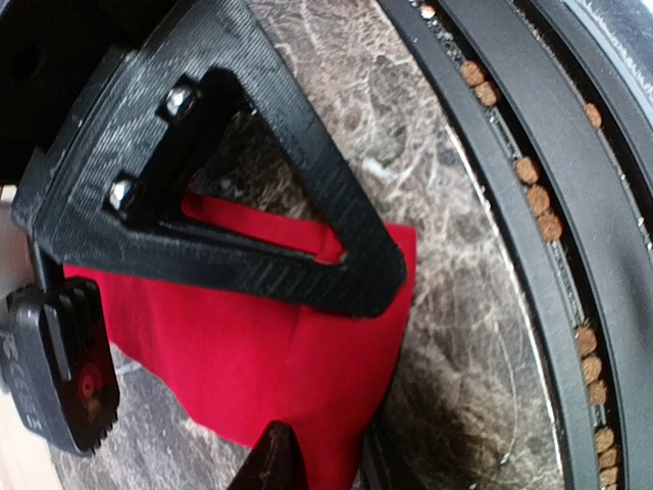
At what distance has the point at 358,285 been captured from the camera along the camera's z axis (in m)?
0.079

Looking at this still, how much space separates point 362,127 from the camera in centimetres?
10.5

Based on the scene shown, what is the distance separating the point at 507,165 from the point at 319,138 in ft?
0.182

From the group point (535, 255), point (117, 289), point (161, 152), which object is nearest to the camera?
point (161, 152)

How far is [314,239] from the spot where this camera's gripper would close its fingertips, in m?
0.054

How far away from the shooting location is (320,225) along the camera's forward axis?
100mm

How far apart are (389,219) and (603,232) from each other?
62 millimetres

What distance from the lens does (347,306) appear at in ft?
0.261

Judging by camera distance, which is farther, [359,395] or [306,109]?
[359,395]

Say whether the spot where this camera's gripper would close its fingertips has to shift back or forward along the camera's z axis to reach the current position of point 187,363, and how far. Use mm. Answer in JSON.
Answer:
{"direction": "forward", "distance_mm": 25}

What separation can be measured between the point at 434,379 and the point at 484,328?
0.065 ft

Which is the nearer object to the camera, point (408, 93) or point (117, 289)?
point (408, 93)

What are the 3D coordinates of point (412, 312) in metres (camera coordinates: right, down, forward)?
(0.026, 0.018, 0.094)

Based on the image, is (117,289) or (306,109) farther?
(117,289)

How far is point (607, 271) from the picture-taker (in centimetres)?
7.1

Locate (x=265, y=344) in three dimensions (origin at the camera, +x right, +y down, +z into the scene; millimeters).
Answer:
(-16, 30, 103)

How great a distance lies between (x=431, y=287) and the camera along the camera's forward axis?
0.304 ft

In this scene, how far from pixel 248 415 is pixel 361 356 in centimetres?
4.6

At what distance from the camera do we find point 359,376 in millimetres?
86

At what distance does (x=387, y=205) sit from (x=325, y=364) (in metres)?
0.048

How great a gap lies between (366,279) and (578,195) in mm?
63

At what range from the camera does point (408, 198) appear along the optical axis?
0.097 metres

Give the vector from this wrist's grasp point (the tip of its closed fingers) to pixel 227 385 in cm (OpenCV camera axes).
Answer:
(-3.2, -0.6, 1.7)

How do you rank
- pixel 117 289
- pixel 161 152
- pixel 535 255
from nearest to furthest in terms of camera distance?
pixel 161 152 < pixel 535 255 < pixel 117 289

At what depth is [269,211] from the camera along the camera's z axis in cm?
11.6

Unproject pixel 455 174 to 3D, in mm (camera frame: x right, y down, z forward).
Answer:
(39, -20, 92)

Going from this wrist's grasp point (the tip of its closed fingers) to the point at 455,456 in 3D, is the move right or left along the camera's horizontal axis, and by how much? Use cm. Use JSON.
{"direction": "right", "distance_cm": 3.8}
